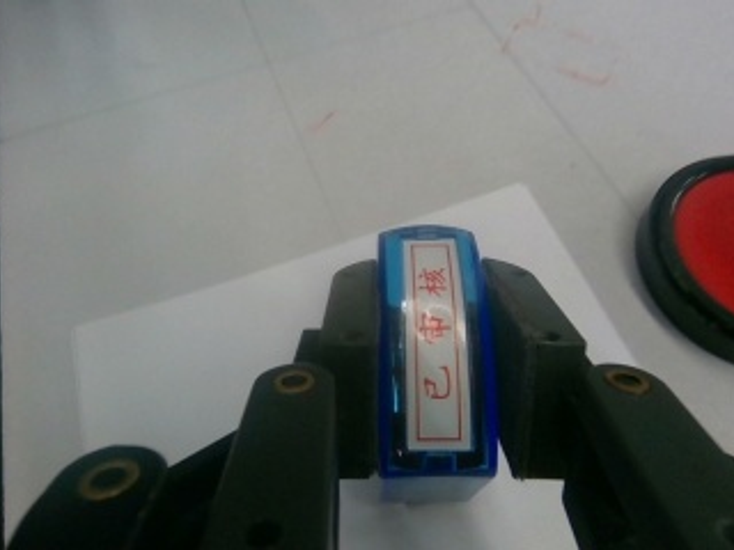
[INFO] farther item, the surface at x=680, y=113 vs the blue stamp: the surface at x=680, y=113
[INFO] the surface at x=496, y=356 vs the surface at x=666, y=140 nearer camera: the surface at x=496, y=356
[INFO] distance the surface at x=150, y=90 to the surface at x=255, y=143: 5.4 cm
